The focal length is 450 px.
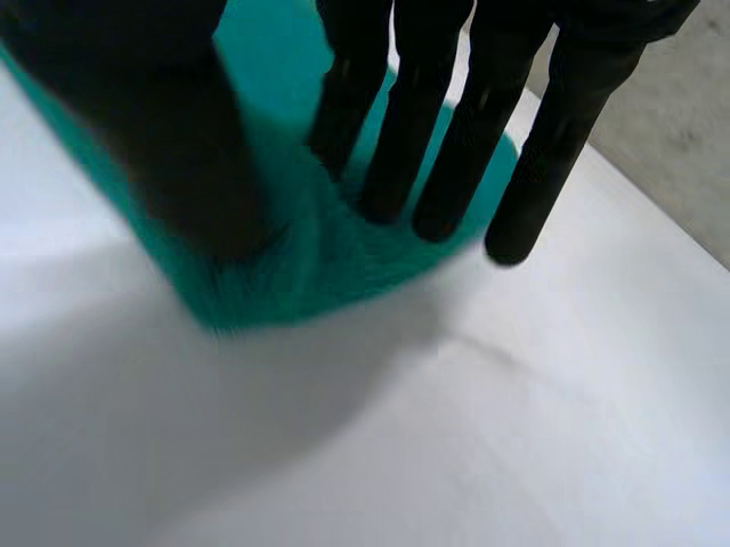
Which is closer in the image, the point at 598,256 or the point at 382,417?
the point at 382,417

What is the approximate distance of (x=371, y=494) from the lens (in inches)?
4.67

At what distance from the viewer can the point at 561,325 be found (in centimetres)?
22.7

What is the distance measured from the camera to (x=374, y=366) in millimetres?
148

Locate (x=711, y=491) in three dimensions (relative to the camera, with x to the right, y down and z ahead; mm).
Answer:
(157, 100, 200)

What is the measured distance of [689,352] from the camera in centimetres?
29.0

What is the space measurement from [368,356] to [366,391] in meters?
0.013

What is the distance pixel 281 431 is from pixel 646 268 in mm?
352

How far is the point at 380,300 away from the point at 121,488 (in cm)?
10.2

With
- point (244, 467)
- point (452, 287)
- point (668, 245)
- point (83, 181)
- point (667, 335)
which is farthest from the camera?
point (668, 245)

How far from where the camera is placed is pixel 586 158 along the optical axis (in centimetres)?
51.5

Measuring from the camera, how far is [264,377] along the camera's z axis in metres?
0.124

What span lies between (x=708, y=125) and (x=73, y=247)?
635mm

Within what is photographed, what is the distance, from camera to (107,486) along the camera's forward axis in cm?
9.2

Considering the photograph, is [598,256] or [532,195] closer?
[532,195]

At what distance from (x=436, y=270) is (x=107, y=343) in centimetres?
13.3

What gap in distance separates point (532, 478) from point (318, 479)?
0.262 ft

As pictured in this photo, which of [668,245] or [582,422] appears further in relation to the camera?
[668,245]

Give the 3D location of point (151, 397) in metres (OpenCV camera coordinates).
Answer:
(-0.050, 0.030, 0.107)

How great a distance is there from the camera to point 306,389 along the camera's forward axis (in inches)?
5.08

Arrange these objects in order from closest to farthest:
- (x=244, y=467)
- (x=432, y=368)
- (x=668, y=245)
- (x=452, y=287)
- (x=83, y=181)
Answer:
(x=244, y=467)
(x=83, y=181)
(x=432, y=368)
(x=452, y=287)
(x=668, y=245)

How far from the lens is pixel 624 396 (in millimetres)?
214

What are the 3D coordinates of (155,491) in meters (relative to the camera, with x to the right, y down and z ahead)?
(-0.044, 0.047, 0.095)
